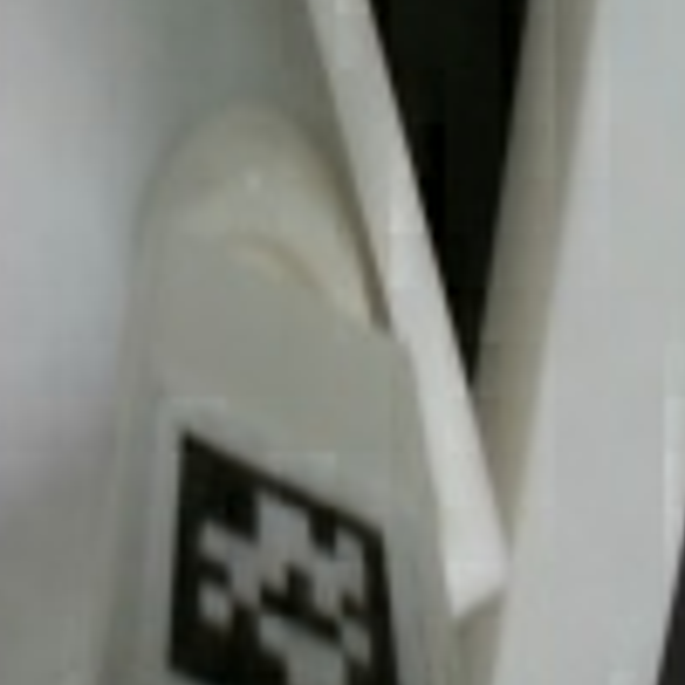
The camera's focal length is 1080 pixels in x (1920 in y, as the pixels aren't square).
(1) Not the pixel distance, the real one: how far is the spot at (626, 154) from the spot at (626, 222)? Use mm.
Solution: Around 5 millimetres
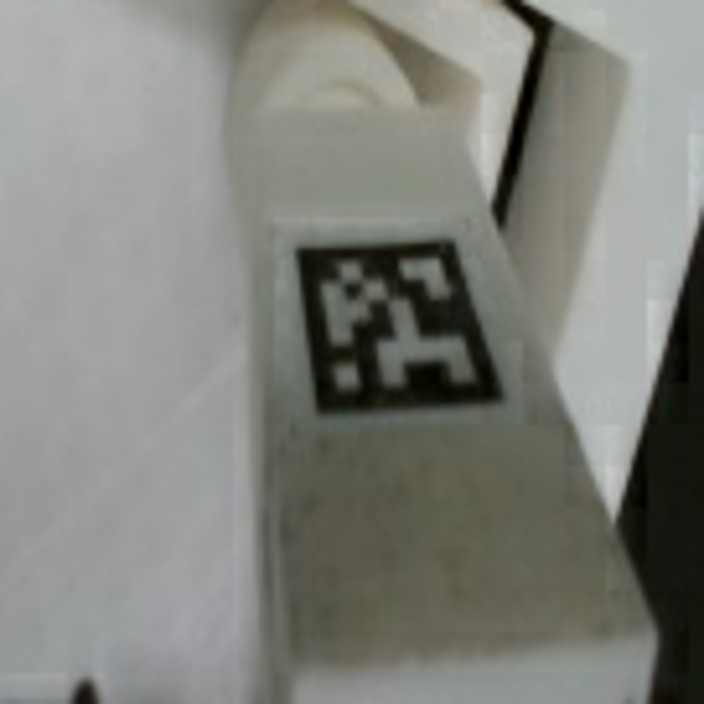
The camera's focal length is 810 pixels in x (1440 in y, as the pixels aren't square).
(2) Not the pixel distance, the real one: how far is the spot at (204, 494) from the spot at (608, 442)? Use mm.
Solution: Around 81 millimetres
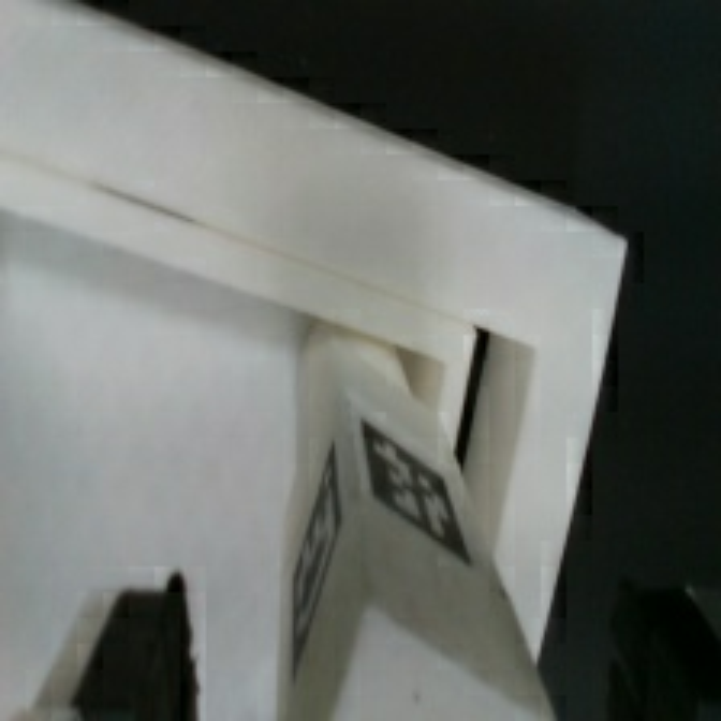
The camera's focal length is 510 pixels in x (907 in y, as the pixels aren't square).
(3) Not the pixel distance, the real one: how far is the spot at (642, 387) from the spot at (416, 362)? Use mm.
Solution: Around 89 millimetres
